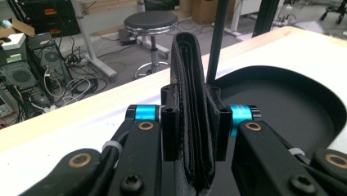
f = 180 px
Input: How far is the thin black post located at <217, 37> from me, looking through this camera?
Output: 20.2 cm
Input: Report the point-to-point distance between the tray located at <285, 106> and the black folded wallet located at <195, 122>.
Output: 24.4 cm
Input: Compute the depth of the surface at <300, 66> in camera coordinates.
Output: 36.1 cm
Input: Can you measure the thin black post located at <217, 37> to the surface at <209, 11>?
Output: 241.1 cm
Input: Which is farther out, the surface at <209, 11> or the black folded wallet located at <195, 122>?
Output: the surface at <209, 11>
Input: What is the depth value of the tray located at <285, 106>?
Output: 27.0 cm
